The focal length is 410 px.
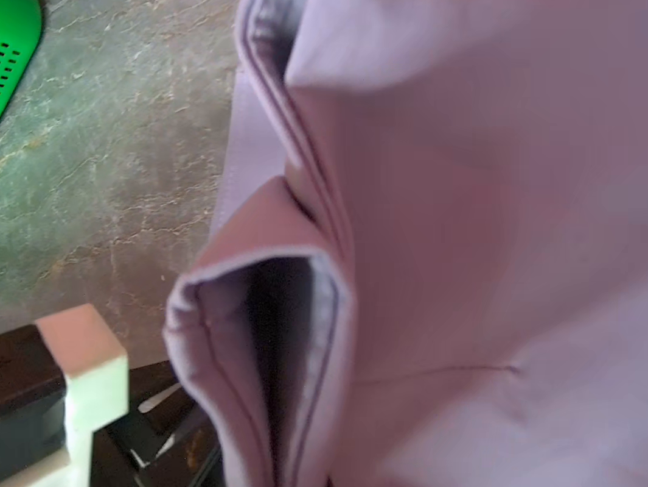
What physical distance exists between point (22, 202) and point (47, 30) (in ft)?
0.443

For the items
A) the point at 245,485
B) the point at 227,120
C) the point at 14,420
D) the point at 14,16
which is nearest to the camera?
the point at 245,485

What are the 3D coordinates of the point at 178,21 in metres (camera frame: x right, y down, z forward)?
(-0.099, -0.141, 0.257)

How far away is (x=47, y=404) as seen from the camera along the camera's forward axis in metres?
0.115

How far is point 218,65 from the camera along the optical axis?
0.815 ft

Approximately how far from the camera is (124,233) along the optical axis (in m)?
0.279

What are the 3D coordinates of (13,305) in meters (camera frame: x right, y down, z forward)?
(-0.267, 0.050, 0.323)

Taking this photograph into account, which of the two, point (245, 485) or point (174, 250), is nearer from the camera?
point (245, 485)

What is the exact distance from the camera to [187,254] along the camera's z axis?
10.29 inches

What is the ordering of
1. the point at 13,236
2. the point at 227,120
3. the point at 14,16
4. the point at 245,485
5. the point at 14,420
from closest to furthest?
1. the point at 245,485
2. the point at 14,420
3. the point at 227,120
4. the point at 14,16
5. the point at 13,236

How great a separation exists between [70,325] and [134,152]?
174 millimetres

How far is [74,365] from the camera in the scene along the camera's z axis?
12.1 cm

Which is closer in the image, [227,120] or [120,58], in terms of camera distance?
[227,120]

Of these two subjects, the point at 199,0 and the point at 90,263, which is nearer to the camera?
the point at 199,0

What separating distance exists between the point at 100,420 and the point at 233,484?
87 mm

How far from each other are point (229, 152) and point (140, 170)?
2.97 inches

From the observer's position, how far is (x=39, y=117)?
0.305 meters

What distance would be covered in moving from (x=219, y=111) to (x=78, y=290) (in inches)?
6.79

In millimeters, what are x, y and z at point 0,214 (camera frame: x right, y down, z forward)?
(-285, -24, 325)

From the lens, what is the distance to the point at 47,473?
12.5cm

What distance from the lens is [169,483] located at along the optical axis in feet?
0.562

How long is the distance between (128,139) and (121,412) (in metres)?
0.197

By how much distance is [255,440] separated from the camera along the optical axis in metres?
0.074
